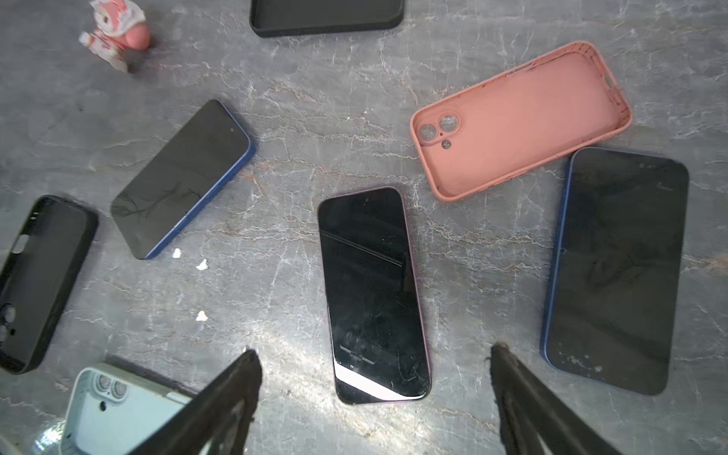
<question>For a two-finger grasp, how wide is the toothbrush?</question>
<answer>I can't find the toothbrush in this picture.</answer>
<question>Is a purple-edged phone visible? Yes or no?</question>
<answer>yes</answer>
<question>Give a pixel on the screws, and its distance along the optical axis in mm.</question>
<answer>I'd need a view that shows the screws, and this one doesn't.</answer>
